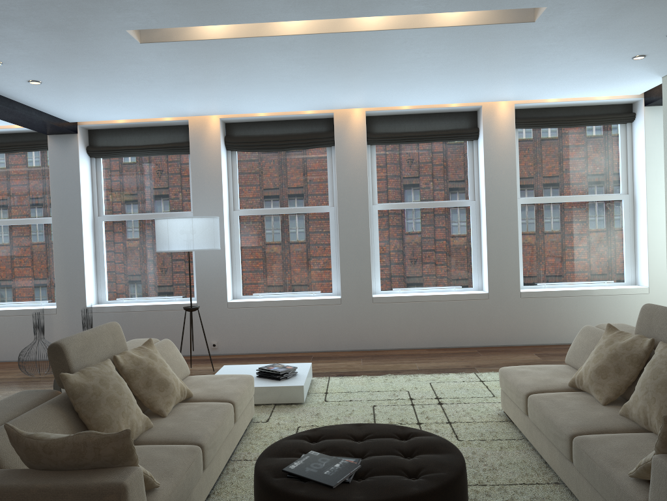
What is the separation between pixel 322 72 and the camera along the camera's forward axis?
5436 mm

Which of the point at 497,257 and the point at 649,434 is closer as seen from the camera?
the point at 649,434

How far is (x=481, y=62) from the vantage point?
17.5ft

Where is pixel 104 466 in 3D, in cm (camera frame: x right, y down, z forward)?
(-89, 84, 225)

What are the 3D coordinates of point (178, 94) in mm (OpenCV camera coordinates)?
(-1618, -1625, 6016)

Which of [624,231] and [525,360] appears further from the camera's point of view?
[624,231]

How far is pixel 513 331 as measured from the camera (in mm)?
7212

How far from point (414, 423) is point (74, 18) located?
3.75 metres

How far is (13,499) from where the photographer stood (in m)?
2.11

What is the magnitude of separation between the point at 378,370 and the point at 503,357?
1.52m

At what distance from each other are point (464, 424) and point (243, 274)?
4123 mm

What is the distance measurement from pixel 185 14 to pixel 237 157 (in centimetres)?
377

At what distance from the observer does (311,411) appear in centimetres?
479

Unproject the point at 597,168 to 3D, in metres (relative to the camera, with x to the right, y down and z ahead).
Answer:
(3.42, -1.06, 7.48)

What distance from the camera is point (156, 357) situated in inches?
152

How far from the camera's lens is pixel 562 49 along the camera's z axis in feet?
16.4

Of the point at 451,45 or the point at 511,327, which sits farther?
the point at 511,327

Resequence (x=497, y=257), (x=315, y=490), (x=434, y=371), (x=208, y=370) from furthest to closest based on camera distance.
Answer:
1. (x=497, y=257)
2. (x=208, y=370)
3. (x=434, y=371)
4. (x=315, y=490)

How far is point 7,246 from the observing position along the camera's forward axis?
307 inches

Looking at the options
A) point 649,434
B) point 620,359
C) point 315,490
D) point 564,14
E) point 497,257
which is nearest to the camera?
point 315,490

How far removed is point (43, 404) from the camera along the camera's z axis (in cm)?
283

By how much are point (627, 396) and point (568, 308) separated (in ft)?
12.7

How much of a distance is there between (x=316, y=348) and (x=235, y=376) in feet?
9.32
